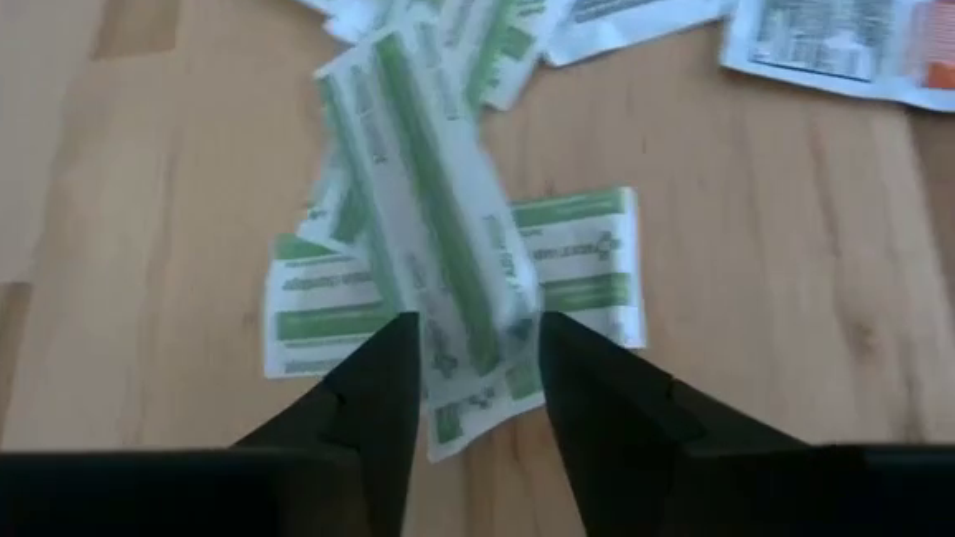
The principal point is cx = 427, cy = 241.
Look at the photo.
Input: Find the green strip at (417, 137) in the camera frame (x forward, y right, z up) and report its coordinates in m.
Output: (0.131, -0.004, 0.025)
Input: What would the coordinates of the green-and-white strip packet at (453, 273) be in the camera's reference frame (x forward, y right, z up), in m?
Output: (0.121, 0.004, -0.007)
